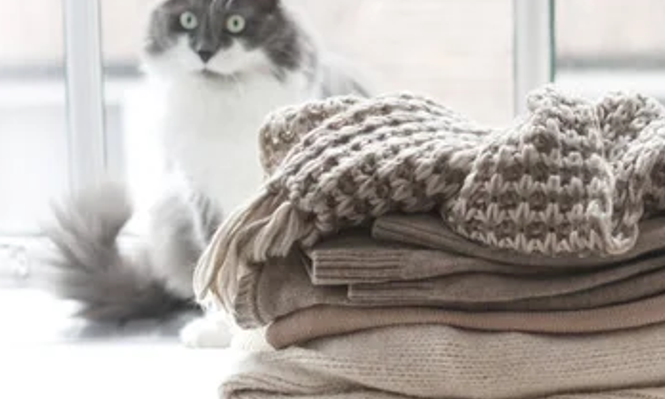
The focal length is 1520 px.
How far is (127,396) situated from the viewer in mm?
1266

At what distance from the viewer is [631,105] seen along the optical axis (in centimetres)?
95

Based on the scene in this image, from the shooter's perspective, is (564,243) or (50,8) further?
(50,8)

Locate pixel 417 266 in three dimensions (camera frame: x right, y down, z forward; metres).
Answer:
(0.05, 0.04, 0.88)

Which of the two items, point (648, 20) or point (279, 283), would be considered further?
point (648, 20)

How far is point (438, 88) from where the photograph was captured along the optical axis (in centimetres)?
174

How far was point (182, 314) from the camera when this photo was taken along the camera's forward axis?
151 cm

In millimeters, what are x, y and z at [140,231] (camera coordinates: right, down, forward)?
(-207, 35, 1648)

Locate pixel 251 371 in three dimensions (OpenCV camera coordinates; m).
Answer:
(-0.05, 0.10, 0.89)

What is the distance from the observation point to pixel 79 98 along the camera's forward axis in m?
1.72

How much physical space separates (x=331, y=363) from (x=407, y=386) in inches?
1.9

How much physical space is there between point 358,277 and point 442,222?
0.06 m

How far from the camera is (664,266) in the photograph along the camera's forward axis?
0.88 metres

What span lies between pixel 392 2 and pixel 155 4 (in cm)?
31

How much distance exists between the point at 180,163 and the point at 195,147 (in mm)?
27

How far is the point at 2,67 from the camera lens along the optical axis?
178 cm

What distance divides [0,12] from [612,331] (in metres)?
1.07

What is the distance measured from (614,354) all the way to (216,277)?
24 centimetres

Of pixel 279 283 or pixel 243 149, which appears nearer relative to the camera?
pixel 279 283

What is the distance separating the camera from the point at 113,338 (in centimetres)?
144

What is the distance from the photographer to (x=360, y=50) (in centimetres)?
174
